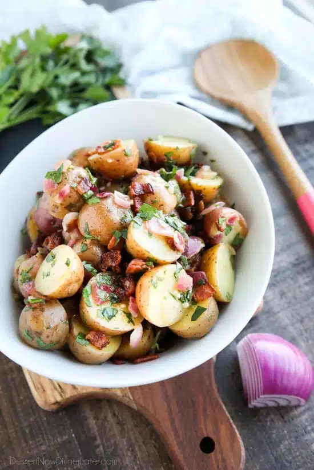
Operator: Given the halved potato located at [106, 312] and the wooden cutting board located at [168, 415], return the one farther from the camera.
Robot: The wooden cutting board.
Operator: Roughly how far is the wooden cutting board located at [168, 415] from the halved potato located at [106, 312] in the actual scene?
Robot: About 5.2 inches.
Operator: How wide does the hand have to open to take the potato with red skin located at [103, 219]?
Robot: About 1.7 inches.
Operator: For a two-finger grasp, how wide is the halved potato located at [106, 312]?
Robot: About 1.8 inches.
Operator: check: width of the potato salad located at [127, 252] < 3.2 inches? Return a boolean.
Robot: False
